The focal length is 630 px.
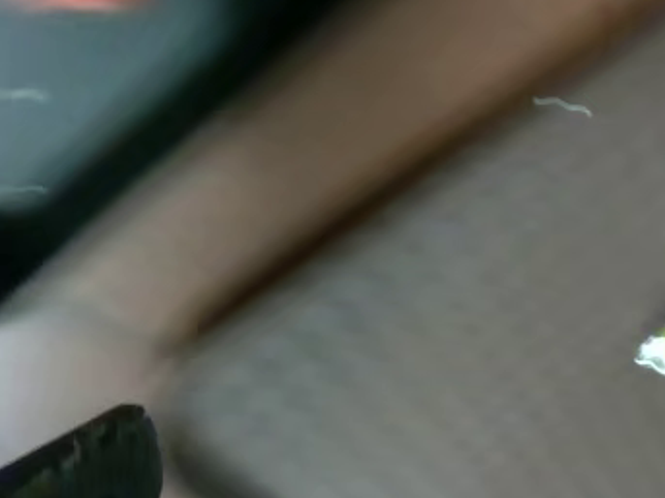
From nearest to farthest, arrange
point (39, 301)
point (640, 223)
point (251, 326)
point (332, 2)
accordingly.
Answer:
1. point (332, 2)
2. point (39, 301)
3. point (251, 326)
4. point (640, 223)

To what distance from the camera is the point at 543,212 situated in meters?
0.251

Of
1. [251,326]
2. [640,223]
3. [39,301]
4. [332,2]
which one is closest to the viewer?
[332,2]

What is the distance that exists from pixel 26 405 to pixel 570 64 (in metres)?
0.224

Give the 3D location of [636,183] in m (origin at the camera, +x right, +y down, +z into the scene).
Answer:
(0.133, -0.029, 0.257)

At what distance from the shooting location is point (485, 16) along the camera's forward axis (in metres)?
0.207

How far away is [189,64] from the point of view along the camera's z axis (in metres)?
0.190

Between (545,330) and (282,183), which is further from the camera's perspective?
(545,330)

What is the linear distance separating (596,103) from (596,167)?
1.12 inches

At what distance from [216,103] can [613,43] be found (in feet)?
0.480

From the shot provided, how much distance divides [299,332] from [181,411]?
5.2 centimetres

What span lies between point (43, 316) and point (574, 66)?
0.201m

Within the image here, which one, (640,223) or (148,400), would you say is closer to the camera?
(148,400)

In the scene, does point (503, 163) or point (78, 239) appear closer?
point (78, 239)

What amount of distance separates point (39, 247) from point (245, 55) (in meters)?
0.084

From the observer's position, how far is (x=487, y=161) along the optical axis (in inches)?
9.13

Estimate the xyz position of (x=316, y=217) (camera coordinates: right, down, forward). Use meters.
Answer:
(-0.004, -0.011, 0.228)

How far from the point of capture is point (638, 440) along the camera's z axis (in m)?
0.350

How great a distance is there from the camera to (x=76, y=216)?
206 millimetres

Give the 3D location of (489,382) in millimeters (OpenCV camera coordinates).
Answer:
(74, 62, 290)

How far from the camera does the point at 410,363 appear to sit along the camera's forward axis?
0.269 m

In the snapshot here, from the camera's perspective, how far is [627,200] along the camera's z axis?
0.854 feet

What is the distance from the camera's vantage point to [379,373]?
0.267 meters
